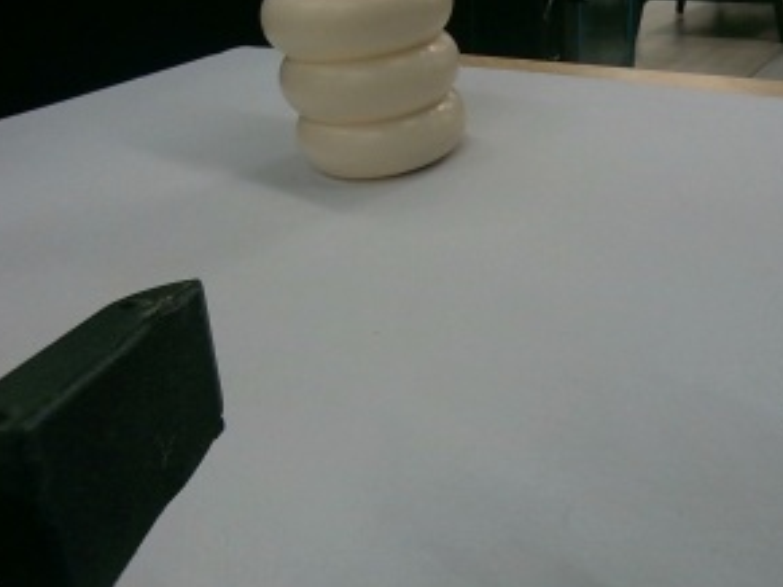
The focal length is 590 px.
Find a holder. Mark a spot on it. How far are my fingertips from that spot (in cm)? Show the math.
Where the fingertips would meet: pixel (510, 343), depth ≈ 11.2 cm
Holder: pixel (367, 79), depth ≈ 29.8 cm
Forward = object depth − fingertip depth = 29.8 − 11.2 = 18.6 cm
Right of the fingertips ≈ -5.8 cm
Down from the fingertips ≈ -12.4 cm
Straight-line distance = √(forward² + right² + down²) = √(18.6² + (-5.8)² + (-12.4)²) = 23.1 cm
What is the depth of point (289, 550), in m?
0.153
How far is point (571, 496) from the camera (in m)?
0.156
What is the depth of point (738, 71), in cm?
260.3
